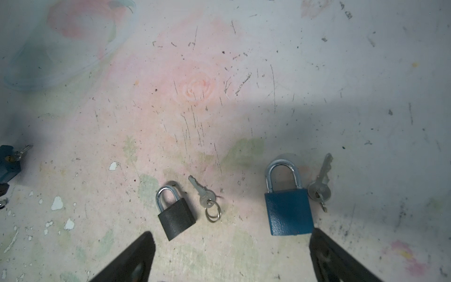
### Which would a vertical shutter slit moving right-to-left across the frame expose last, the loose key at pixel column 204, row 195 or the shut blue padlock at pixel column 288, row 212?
the loose key

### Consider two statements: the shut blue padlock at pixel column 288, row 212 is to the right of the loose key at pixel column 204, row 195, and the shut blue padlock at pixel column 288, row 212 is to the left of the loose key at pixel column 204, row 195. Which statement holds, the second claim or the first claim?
the first claim

